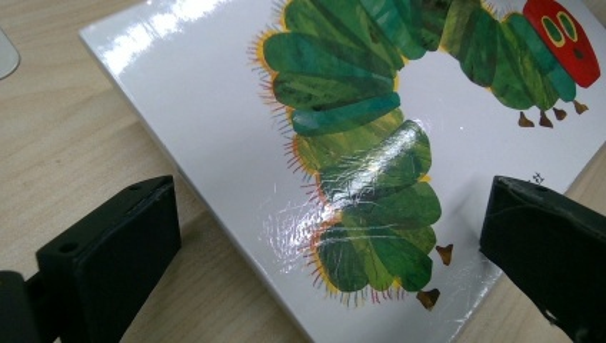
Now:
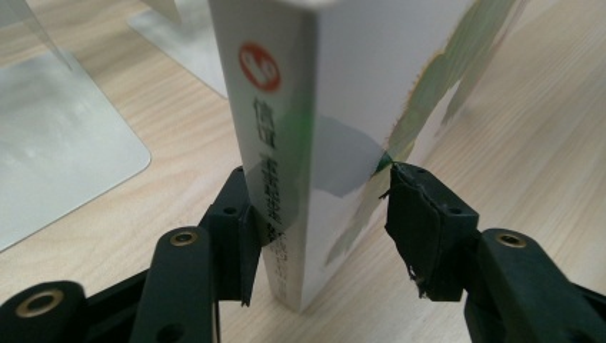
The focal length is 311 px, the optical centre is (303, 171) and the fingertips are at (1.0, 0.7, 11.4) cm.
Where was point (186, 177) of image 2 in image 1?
[74, 97]
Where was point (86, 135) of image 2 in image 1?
out of view
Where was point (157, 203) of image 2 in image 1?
[25, 130]
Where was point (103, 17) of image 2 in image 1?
out of view
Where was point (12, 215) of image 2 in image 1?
out of view
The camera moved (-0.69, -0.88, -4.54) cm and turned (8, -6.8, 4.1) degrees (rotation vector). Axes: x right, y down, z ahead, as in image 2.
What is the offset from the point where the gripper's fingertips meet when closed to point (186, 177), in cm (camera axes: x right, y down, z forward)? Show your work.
Match in image 1: (74, 97)
Lens distortion: small
With the camera's turn undone = (74, 97) rotated by (-8, 6.8, -4.1) degrees = (127, 159)
Disparity in x = 127 - 186 = -59 px
Pixels from centre = 127 - 303 = -176 px
Depth = (focal length * move right - pixels from centre * move ahead) / disparity = (311 * (-0.69) - (-176) * (-4.54)) / (-59) = (-214.59 - 799.04) / (-59) = -1013.63 / (-59) = 17.2 cm
Right of the camera = (x - centre x) * depth / focal length = (186 - 303) * 17.2 / 311 = -6.5 cm
Down from the camera = (y - centre y) * depth / focal length = (177 - 171) * 17.2 / 311 = 0.3 cm
From the fingertips = (right, down, depth) - fingertips = (-6.5, 0.3, 17.2) - (1.0, 0.7, 11.4) = (-7.5, -0.4, 5.8) cm
Between the fingers? no
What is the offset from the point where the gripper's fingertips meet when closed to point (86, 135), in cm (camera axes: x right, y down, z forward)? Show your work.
Match in image 1: out of view, so can't triangulate
Estimated depth: about 18.4 cm
Right of the camera: about -13.0 cm
Down from the camera: about -2.2 cm
From the fingertips = (right, down, depth) - fingertips = (-13.0, -2.2, 18.4) - (1.0, 0.7, 11.4) = (-14.0, -2.9, 7.0) cm
Between the fingers? no
